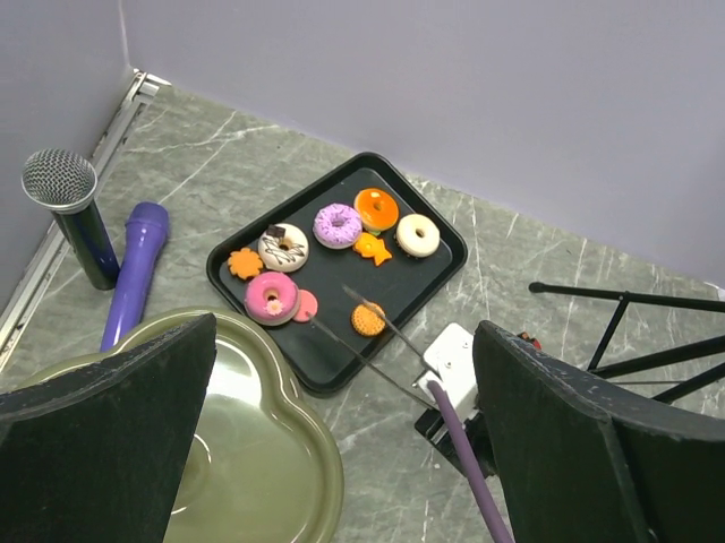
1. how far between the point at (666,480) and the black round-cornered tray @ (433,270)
25.1 in
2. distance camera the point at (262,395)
11.4 in
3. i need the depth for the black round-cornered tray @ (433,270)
27.1 in
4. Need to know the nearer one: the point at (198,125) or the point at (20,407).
The point at (20,407)
